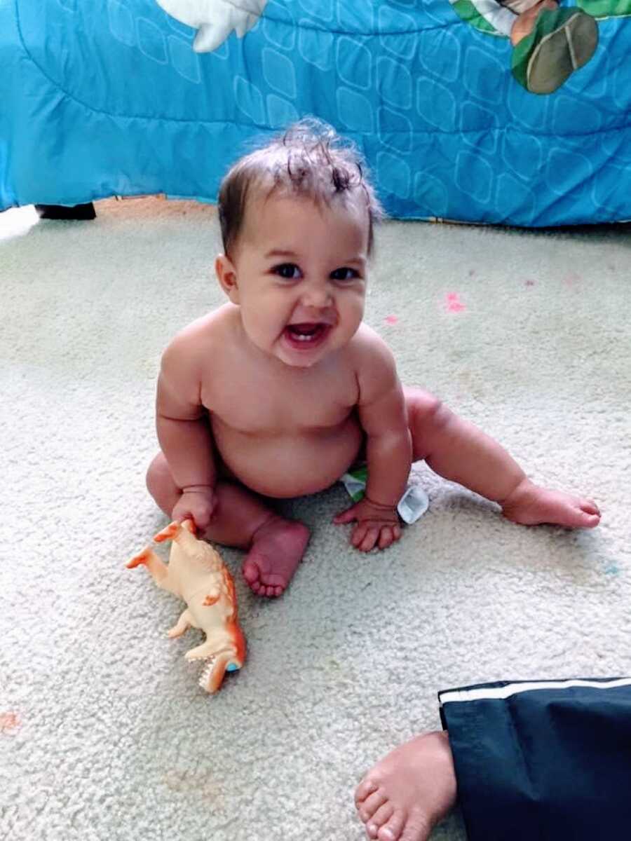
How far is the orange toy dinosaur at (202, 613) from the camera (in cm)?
67.7
